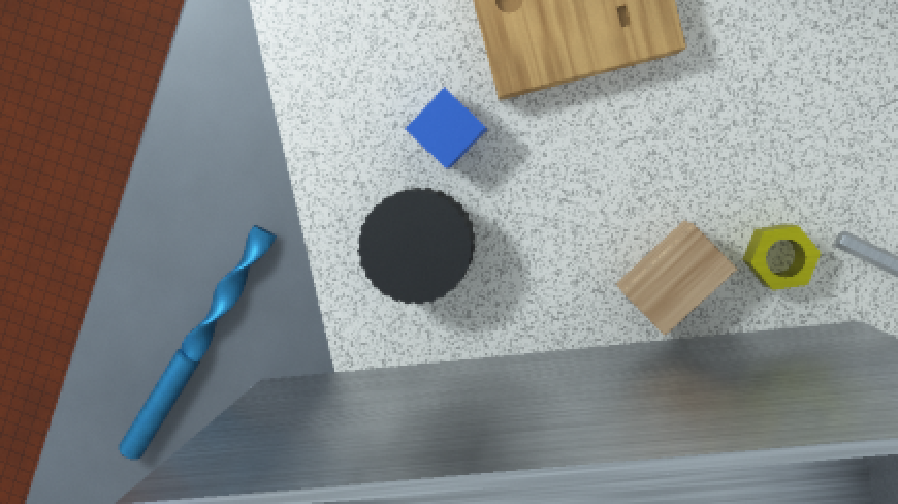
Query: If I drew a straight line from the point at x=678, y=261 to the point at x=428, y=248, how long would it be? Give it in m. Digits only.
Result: 0.105
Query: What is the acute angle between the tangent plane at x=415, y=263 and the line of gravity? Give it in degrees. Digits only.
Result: 90
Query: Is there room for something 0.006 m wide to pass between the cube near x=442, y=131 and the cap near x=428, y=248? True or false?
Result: true
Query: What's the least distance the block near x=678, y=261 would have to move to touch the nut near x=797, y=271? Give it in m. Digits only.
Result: 0.008
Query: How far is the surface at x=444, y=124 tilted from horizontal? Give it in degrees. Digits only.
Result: 0
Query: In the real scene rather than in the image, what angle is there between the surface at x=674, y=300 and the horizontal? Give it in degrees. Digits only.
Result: 0
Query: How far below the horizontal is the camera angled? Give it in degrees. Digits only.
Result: 82
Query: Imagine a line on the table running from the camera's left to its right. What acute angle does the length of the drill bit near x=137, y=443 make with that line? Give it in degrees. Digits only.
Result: 58
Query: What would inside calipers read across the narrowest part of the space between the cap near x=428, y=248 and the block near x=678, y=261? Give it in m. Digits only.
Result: 0.065
